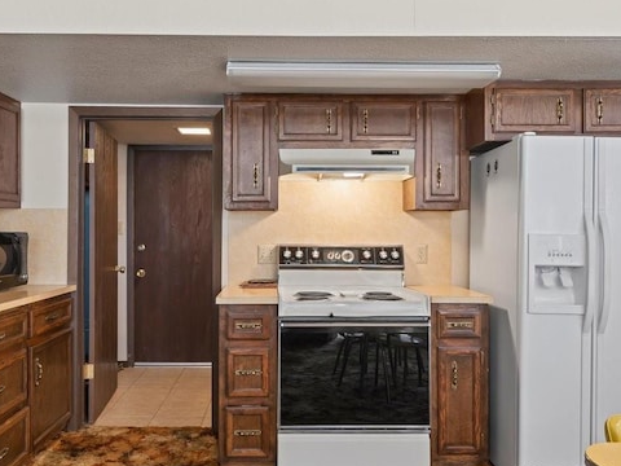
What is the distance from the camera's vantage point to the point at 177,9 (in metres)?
2.17

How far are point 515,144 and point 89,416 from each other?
2996 millimetres

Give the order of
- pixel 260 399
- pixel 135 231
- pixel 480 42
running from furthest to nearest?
pixel 135 231
pixel 260 399
pixel 480 42

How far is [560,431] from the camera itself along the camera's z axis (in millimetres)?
2583

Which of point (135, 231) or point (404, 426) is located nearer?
point (404, 426)

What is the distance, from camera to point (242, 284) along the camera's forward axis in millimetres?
3258

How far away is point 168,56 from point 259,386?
1686 mm

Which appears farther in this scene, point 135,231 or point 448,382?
point 135,231

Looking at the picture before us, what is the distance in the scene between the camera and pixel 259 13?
86.7 inches

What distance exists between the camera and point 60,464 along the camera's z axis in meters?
2.80

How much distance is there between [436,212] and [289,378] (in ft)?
4.84

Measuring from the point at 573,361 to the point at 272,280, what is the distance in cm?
172

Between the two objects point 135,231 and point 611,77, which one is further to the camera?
point 135,231

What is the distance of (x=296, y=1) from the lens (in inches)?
86.9

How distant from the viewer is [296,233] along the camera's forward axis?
3.43 m

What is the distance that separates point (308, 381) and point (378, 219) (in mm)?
1216

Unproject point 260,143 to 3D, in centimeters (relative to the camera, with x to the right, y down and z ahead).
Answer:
(-29, -52, 305)

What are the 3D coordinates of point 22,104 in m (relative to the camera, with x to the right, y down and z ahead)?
(-1.81, -0.81, 3.27)

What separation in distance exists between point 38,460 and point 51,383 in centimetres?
40

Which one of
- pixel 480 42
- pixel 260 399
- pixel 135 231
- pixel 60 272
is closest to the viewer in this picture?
pixel 480 42

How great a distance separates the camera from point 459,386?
9.23 feet

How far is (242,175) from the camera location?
10.0 feet

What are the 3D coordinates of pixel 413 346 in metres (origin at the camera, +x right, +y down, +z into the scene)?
(0.52, 0.57, 2.72)
